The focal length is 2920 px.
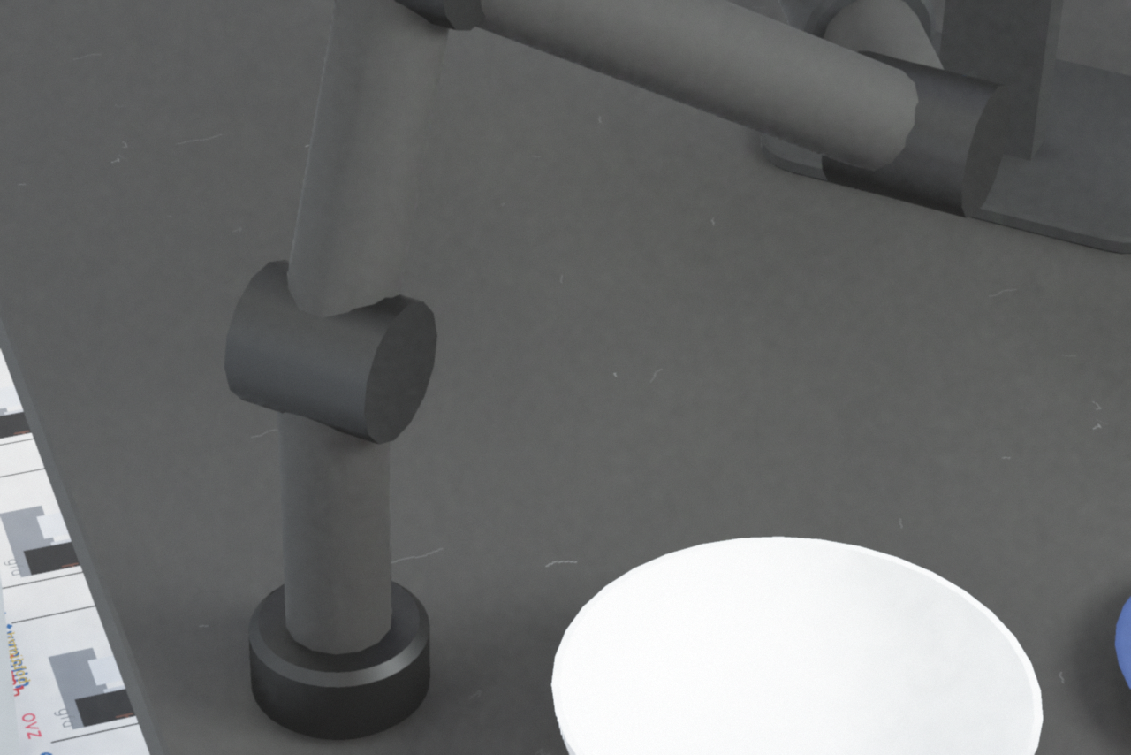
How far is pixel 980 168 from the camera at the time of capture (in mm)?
1164

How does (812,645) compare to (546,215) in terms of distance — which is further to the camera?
(546,215)

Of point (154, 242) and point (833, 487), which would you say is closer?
point (833, 487)

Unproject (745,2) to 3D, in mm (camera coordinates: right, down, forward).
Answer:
(104, -216, 1685)

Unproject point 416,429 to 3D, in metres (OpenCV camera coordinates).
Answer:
(-0.068, 0.024, 1.333)

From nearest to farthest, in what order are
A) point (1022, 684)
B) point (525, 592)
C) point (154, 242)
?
point (1022, 684), point (525, 592), point (154, 242)

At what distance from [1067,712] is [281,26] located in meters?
0.677

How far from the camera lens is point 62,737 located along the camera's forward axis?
8.265 ft

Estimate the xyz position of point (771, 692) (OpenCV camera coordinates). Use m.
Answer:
(0.083, 0.127, 1.177)

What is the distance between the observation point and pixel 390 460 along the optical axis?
4.308 ft

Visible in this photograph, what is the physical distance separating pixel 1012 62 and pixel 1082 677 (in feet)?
1.354

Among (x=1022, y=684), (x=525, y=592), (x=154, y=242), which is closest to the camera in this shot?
(x=1022, y=684)

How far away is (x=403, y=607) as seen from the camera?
46.18 inches

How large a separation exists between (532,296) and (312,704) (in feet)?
1.107

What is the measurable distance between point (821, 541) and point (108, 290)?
0.420m

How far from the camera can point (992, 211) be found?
148.6 centimetres

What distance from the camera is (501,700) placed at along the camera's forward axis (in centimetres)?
118.1

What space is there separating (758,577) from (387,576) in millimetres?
153

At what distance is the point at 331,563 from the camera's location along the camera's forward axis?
112.2 cm

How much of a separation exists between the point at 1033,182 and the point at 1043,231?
0.125 feet

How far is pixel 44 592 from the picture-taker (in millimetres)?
2680

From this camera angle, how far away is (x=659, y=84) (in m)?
1.103

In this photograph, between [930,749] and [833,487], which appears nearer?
[930,749]
